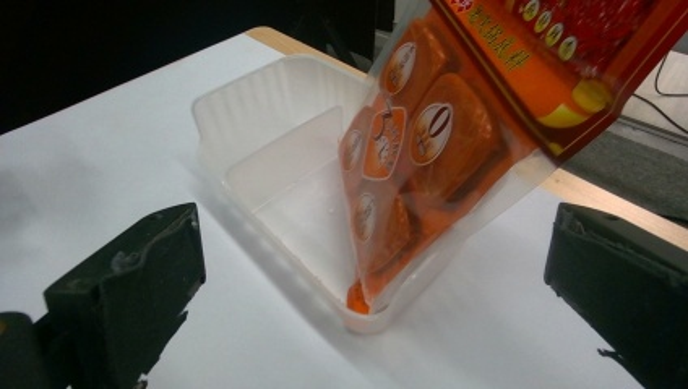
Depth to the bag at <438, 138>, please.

approx. 0.193 m

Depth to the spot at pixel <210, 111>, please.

approx. 0.310 m

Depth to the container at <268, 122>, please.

approx. 0.363 m

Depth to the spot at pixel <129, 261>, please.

approx. 0.062 m

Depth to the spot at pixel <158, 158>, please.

approx. 0.387 m

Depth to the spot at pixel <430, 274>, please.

approx. 0.276 m

